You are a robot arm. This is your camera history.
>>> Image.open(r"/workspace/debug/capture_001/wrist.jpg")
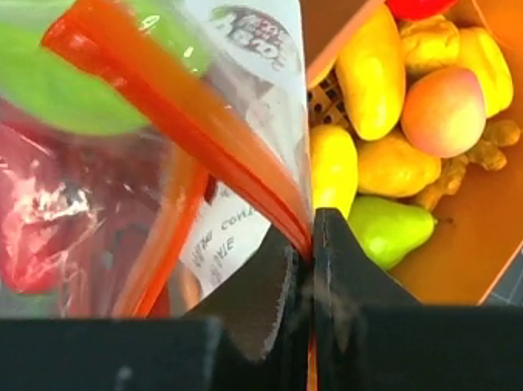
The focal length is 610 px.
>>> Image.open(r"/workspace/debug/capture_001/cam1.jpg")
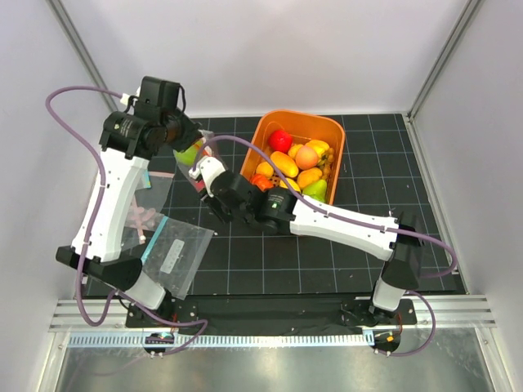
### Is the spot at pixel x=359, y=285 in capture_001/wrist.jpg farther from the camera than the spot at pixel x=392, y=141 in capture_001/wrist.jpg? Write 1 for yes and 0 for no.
0

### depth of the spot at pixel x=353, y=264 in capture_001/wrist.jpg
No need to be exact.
11 cm

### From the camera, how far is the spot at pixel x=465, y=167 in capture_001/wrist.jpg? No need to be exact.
58 cm

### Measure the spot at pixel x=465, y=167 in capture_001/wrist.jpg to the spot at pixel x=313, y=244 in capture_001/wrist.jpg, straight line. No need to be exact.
50 cm

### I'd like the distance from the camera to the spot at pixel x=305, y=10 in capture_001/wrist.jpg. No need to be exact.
44 cm

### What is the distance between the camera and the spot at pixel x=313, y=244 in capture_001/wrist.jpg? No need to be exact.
13 cm

